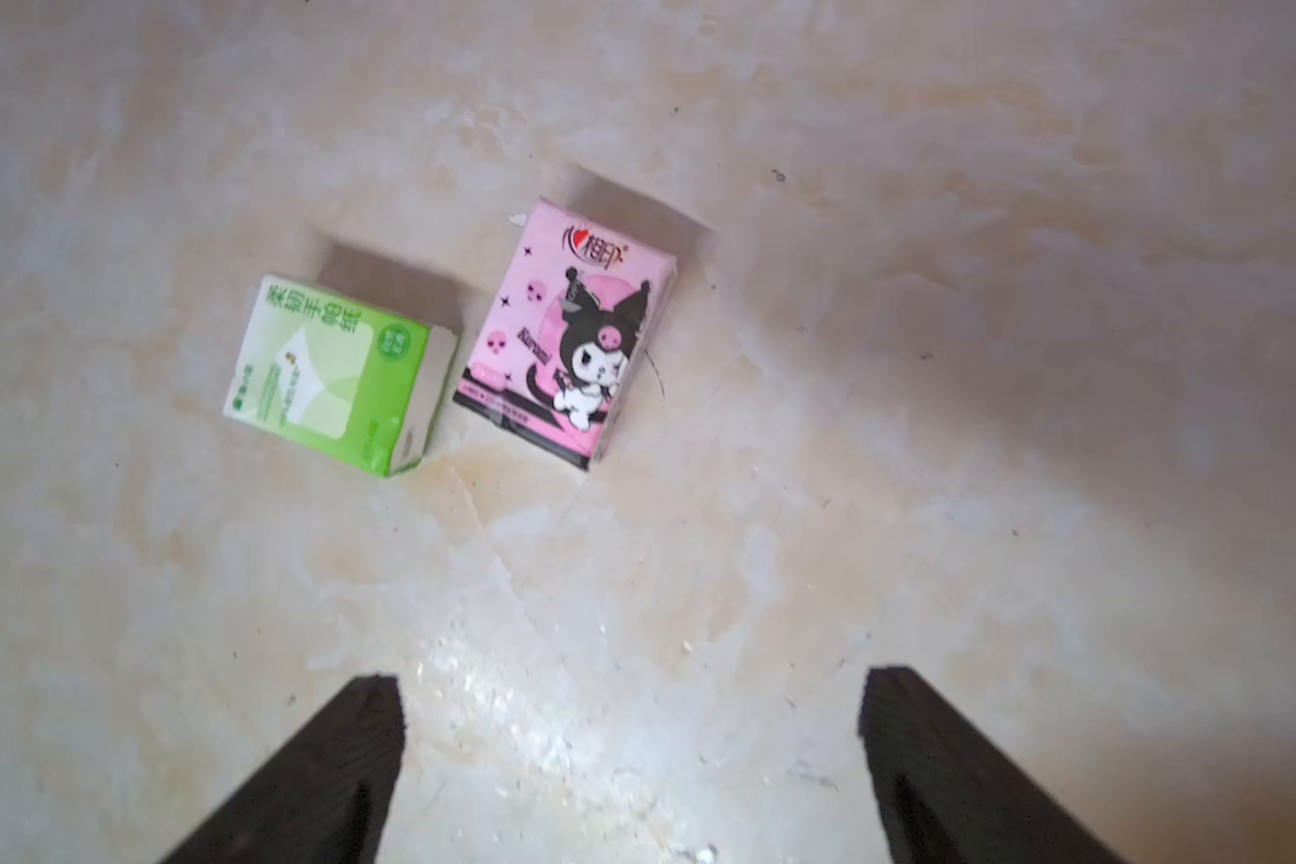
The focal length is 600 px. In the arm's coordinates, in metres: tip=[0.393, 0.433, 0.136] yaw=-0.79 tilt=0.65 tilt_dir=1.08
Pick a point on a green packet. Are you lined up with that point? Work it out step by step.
Green packet: pixel (339, 375)
Going straight down, the gripper lands at: (694, 593)
Error right in the picture ~ -0.122 m
Error up in the picture ~ 0.069 m
Picture right, in the arm's axes = (cos(yaw), sin(yaw)) = (cos(-0.79), sin(-0.79)) = (0.704, -0.710)
Picture up, in the arm's axes = (-sin(yaw), cos(yaw)) = (0.710, 0.704)
Move = error right * picture right + error up * picture up = -0.122 * (0.704, -0.710) + 0.069 * (0.710, 0.704) = (-0.037, 0.135) m
New position = tip + move = (0.393, 0.433) + (-0.037, 0.135) = (0.356, 0.568) m
Length of the move = sqrt((-0.037)**2 + 0.135**2) = 0.140 m
Lined up (within 0.02 m)? 0.140 >= 0.02, so no
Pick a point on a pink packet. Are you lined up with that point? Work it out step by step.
Pink packet: pixel (569, 335)
Going straight down, the gripper lands at: (694, 593)
Error right in the picture ~ -0.036 m
Error up in the picture ~ 0.080 m
Picture right, in the arm's axes = (cos(yaw), sin(yaw)) = (cos(-0.79), sin(-0.79)) = (0.704, -0.710)
Picture up, in the arm's axes = (-sin(yaw), cos(yaw)) = (0.710, 0.704)
Move = error right * picture right + error up * picture up = -0.036 * (0.704, -0.710) + 0.080 * (0.710, 0.704) = (0.031, 0.082) m
New position = tip + move = (0.393, 0.433) + (0.031, 0.082) = (0.424, 0.515) m
Length of the move = sqrt(0.031**2 + 0.082**2) = 0.088 m
Lined up (within 0.02 m)? 0.088 >= 0.02, so no
